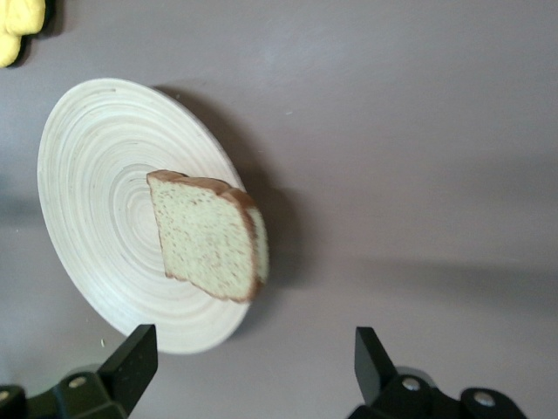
does the tool need to go right to center on the plate at <113, 130>
no
does the tool need to go right to center on the slice at <210, 222>
no
What is the projected distance from the fingertips to the slice at <210, 222> along the approach direction? Report lengths in centimeters. Number only.
13.2
Report the distance the plate at <113, 130> lies ahead of the fingertips along the gripper's heading. Report lengths in centimeters. Number only.
20.3
